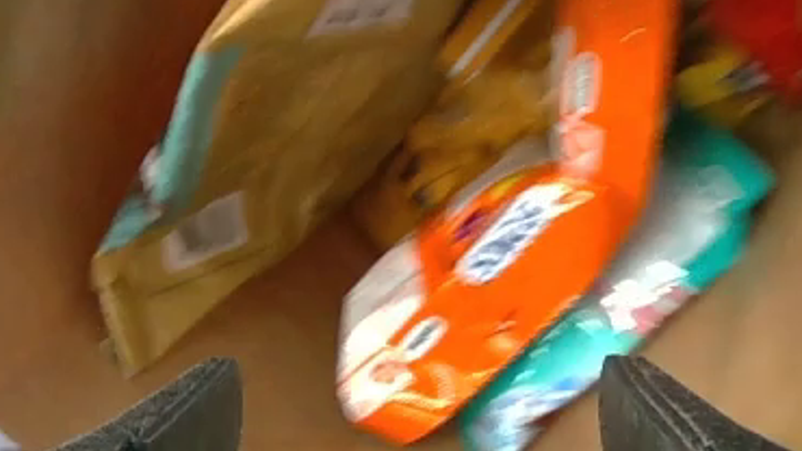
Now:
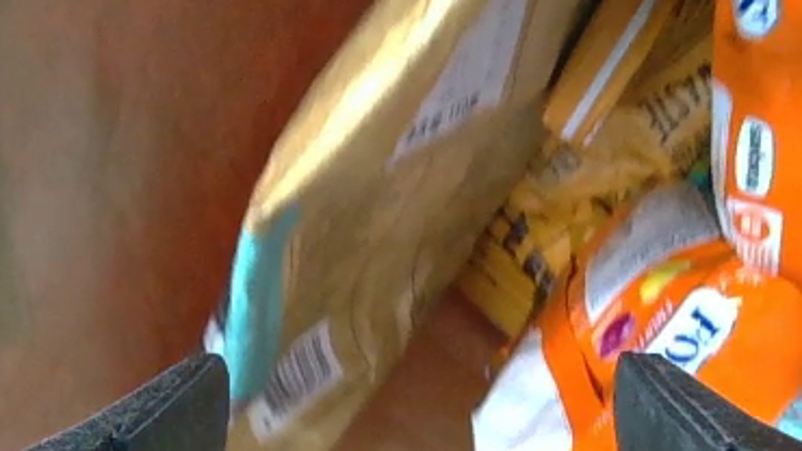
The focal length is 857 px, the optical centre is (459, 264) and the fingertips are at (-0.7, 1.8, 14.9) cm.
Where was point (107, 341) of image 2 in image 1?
[62, 151]
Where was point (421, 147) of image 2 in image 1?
[339, 35]
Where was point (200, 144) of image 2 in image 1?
[165, 16]
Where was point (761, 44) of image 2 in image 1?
out of view
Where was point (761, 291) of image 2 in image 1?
[580, 192]
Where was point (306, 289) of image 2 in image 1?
[230, 147]
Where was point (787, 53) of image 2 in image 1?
[611, 4]
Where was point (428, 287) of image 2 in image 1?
[329, 194]
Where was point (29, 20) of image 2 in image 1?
out of view
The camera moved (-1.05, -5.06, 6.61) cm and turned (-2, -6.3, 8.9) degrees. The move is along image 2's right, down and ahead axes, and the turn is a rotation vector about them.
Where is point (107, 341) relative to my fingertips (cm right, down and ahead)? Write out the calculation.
Same point in image 1: (62, 151)
Lens distortion: small
Corrected for the turn = (62, 151) rotated by (2, 6.3, -8.9) degrees = (156, 179)
Parallax in y = 179 - 341 = -162 px
Pixels from centre = 179 - 264 = -85 px
Depth = (focal length * move down - pixels from centre * move ahead) / parallax = (857 * (-5.06) - (-85) * 6.61) / (-162) = (-4336.42 - (-561.85)) / (-162) = -3774.57 / (-162) = 23.3 cm
Right of the camera = (x - centre x) * depth / focal length = (107 - 459) * 23.3 / 857 = -9.6 cm
Down from the camera = (y - centre y) * depth / focal length = (341 - 264) * 23.3 / 857 = 2.1 cm
Offset = (right, down, depth) - fingertips = (-9.6, 2.1, 23.3) - (-0.7, 1.8, 14.9) = (-8.9, 0.3, 8.4) cm
Is that point where the fingertips would close? no
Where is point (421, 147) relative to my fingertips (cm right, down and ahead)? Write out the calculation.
Same point in image 1: (339, 35)
Lens distortion: small
Corrected for the turn = (339, 35) rotated by (2, 6.3, -8.9) degrees = (397, 20)
Parallax in y = 20 - 147 = -127 px
Pixels from centre = 20 - 264 = -244 px
Depth = (focal length * move down - pixels from centre * move ahead) / parallax = (857 * (-5.06) - (-244) * 6.61) / (-127) = (-4336.42 - (-1612.84)) / (-127) = -2723.58 / (-127) = 21.4 cm
Right of the camera = (x - centre x) * depth / focal length = (421 - 459) * 21.4 / 857 = -0.9 cm
Down from the camera = (y - centre y) * depth / focal length = (147 - 264) * 21.4 / 857 = -2.9 cm
Offset = (right, down, depth) - fingertips = (-0.9, -2.9, 21.4) - (-0.7, 1.8, 14.9) = (-0.2, -4.7, 6.5) cm
Is that point where the fingertips would close? no
